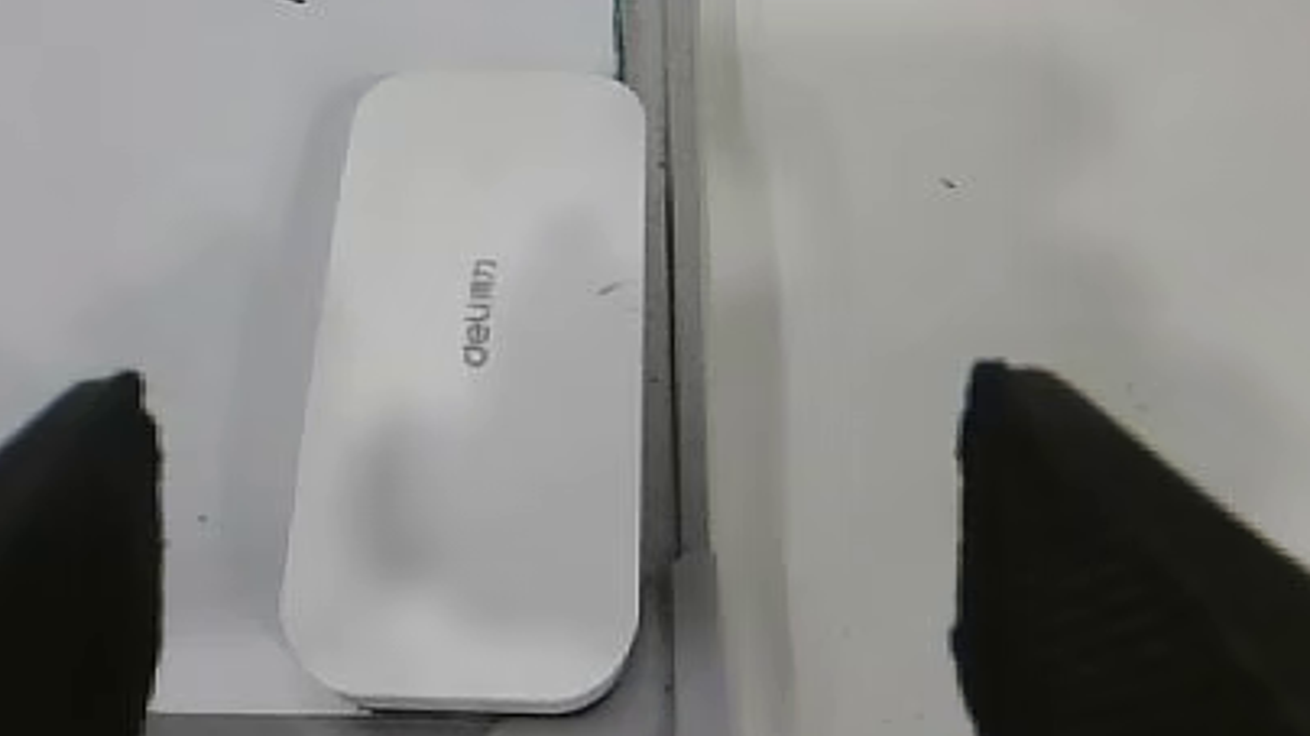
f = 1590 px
> The eraser at (471, 384) less wide than 30 millimeters?
No
> At what distance from the camera does the eraser at (471, 384) appear, in millimeters? Number only.
293
